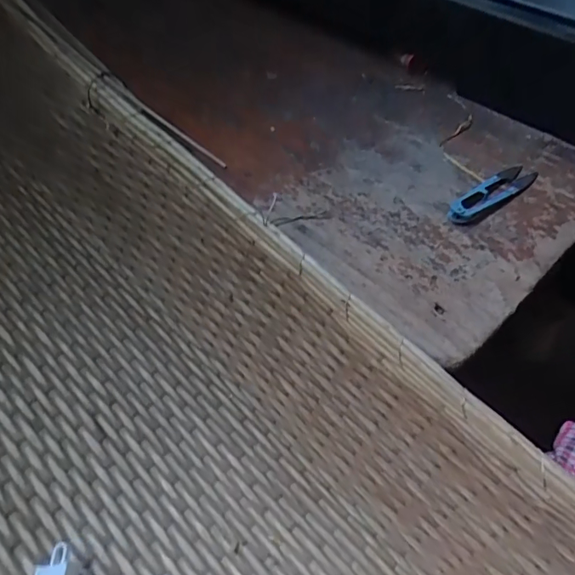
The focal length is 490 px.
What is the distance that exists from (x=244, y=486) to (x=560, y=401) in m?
0.488

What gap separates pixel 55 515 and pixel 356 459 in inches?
9.51

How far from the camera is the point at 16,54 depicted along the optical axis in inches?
18.02

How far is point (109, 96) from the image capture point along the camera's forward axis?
39.3cm

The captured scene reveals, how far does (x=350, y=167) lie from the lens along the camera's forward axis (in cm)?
39.9

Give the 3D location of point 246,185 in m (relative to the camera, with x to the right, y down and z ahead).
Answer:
(-0.032, -0.080, 0.383)

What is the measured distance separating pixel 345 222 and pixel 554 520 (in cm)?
22.2

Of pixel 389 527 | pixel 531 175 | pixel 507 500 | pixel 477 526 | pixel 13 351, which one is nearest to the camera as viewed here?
pixel 507 500

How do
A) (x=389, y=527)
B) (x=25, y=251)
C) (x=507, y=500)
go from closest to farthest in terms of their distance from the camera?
(x=507, y=500) → (x=389, y=527) → (x=25, y=251)

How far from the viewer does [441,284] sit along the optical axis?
32.4 centimetres

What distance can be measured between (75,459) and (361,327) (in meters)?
0.274

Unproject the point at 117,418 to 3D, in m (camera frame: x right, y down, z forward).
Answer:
(-0.149, 0.115, 0.429)

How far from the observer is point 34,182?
0.526 metres

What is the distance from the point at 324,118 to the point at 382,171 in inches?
3.50

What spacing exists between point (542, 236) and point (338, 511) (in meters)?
0.262

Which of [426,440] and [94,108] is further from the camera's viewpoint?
[94,108]

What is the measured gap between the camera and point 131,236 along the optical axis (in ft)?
1.532

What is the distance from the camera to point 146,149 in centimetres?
38.9

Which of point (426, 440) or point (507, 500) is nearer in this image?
point (507, 500)

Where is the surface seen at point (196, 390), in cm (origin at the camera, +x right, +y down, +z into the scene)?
(-8.2, 9.4, 44.5)

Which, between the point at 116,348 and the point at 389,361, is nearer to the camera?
the point at 389,361

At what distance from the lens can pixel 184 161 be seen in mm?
365

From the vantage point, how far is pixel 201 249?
1.317 ft
